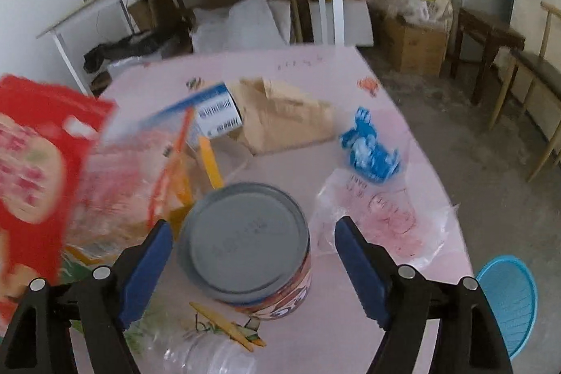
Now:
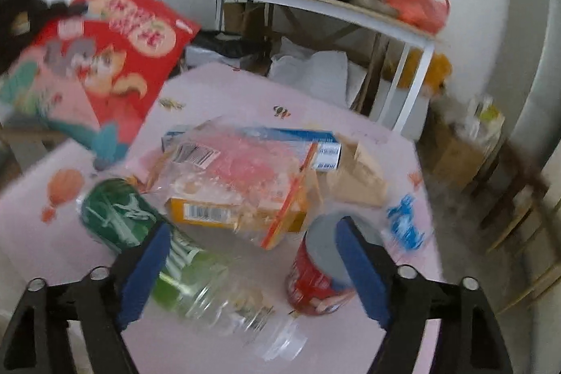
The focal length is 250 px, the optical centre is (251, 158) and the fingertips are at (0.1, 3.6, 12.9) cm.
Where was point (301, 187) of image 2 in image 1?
[176, 175]
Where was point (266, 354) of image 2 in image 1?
out of view
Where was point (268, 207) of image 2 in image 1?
[136, 222]
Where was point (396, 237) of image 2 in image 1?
[358, 172]
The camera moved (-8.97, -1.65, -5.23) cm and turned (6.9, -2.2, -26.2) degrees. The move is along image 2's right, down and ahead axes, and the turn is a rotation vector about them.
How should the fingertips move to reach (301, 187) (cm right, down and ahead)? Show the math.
Same point in image 1: (176, 175)
Lens distortion: small
Corrected for the turn = (176, 175) rotated by (-6.9, 2.2, 26.2) degrees = (179, 171)
Shift in x = 179 − 301 = -122 px
Pixels from centre = 179 − 251 = -72 px
Depth = (focal length × move right − pixels from centre × move ahead) ÷ shift = (250 × (-8.97) − (-72) × (-5.23)) ÷ (-122) = (-2242.5 − 376.56) ÷ (-122) = -2619.06 ÷ (-122) = 21.5 cm
Right of the camera = (x − centre x) × depth ÷ focal length = (301 − 251) × 21.5 ÷ 250 = 4.3 cm
Down from the camera = (y − centre y) × depth ÷ focal length = (187 − 158) × 21.5 ÷ 250 = 2.5 cm
Offset = (right, down, depth) − fingertips = (4.3, 2.5, 21.5) − (0.1, 3.6, 12.9) = (4.2, -1.1, 8.6) cm
Would closing now pinch that exact spot? no
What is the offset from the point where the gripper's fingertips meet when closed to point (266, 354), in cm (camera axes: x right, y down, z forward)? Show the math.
Same point in image 1: out of view, so can't triangulate
Estimated depth ≈ 13.2 cm
Right of the camera ≈ 1.0 cm
Down from the camera ≈ 13.4 cm
Offset = (right, down, depth) − fingertips = (1.0, 13.4, 13.2) − (0.1, 3.6, 12.9) = (0.9, 9.8, 0.3) cm
Would closing now pinch that exact spot? no
